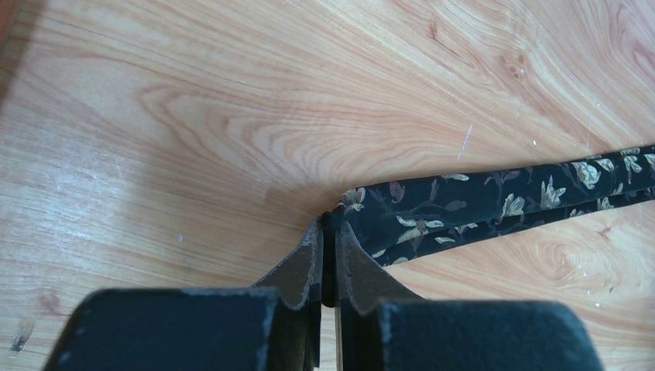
| closer to viewer the point at x=271, y=154 vs the point at x=549, y=189 | the point at x=271, y=154 |
| measured depth of the point at x=259, y=196 | 14.6 cm |
| the point at x=171, y=130 distance to camera | 12.7 cm |
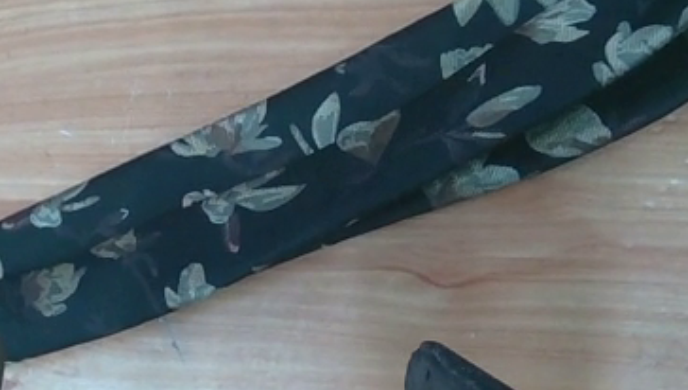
| measured depth of the point at x=199, y=38 | 27.3 cm |
| the point at x=488, y=99 distance to camera | 22.7 cm |
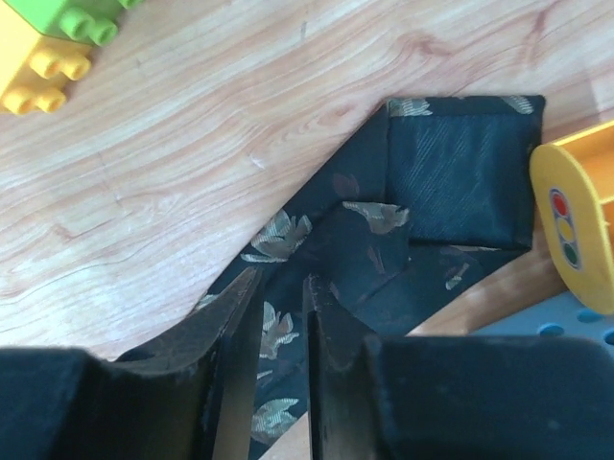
| measured depth of the point at x=354, y=115 | 15.5 cm |
| the point at x=599, y=193 distance to camera | 12.4 cm |
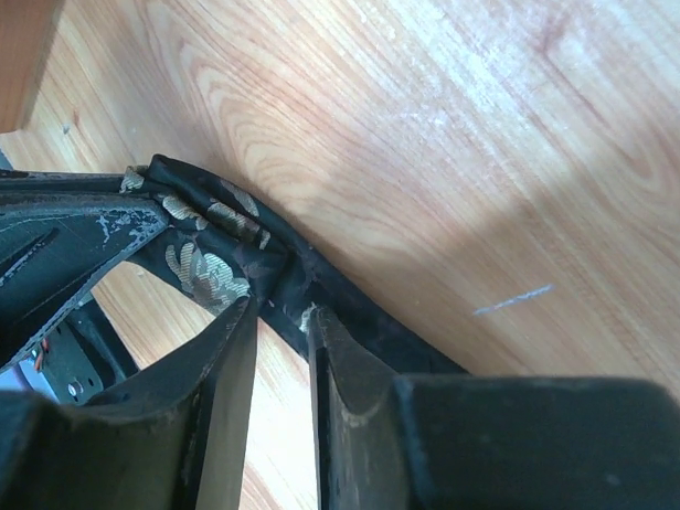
| measured depth of the point at x=516, y=161 | 12.0 cm |
| the point at x=487, y=333 distance to camera | 14.1 cm |
